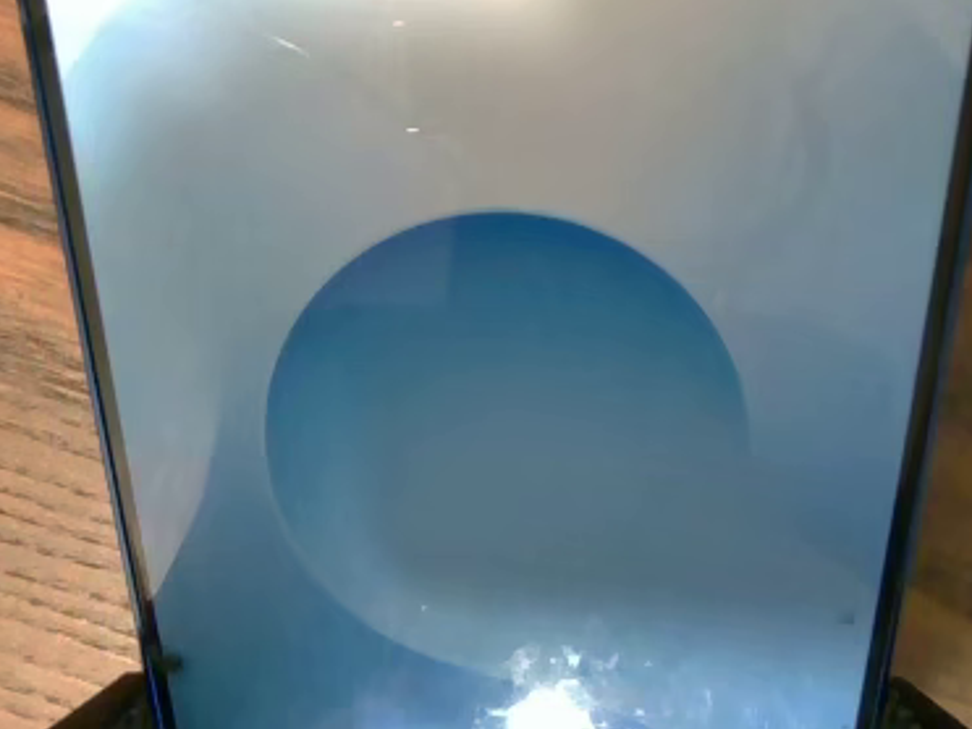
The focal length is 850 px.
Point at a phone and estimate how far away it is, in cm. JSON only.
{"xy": [514, 211], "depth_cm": 6.8}
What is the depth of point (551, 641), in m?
0.081
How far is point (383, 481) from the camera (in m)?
0.076
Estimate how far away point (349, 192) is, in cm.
6.8
